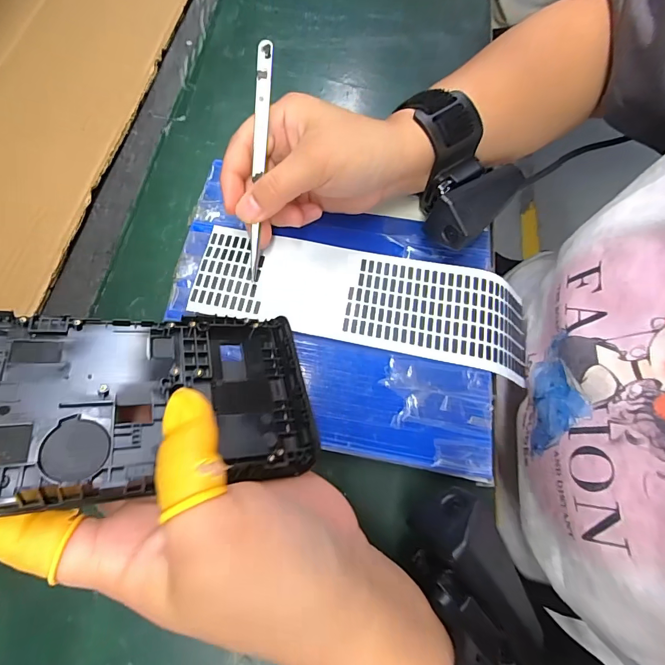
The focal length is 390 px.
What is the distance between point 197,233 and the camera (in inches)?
10.30

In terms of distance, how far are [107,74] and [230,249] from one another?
214mm

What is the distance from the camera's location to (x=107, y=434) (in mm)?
144

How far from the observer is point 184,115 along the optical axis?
302 mm

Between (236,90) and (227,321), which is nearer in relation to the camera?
(227,321)

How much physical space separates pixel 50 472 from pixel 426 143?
243 millimetres

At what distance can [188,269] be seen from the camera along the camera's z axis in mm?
251

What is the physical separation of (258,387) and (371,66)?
31.0 cm

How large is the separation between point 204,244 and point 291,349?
0.120 m

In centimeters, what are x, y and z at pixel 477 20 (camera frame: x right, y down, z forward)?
(13.7, -29.9, 36.6)

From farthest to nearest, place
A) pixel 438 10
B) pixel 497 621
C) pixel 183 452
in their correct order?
1. pixel 438 10
2. pixel 497 621
3. pixel 183 452

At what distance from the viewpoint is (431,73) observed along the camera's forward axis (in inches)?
13.37

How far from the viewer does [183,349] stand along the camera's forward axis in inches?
6.91

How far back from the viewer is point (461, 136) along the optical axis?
0.774 feet

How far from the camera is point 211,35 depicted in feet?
1.086

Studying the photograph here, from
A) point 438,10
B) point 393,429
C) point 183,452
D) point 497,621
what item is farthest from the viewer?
point 438,10

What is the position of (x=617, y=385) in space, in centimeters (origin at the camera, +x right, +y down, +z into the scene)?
(13.0, 2.3, 20.2)

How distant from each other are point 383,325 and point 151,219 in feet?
0.599

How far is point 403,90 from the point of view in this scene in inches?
13.07

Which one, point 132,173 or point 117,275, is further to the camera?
point 132,173

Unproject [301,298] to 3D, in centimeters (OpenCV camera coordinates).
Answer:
(-2.2, -2.3, 25.4)

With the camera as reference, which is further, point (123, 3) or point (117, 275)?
point (123, 3)

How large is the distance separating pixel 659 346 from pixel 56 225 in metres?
0.358
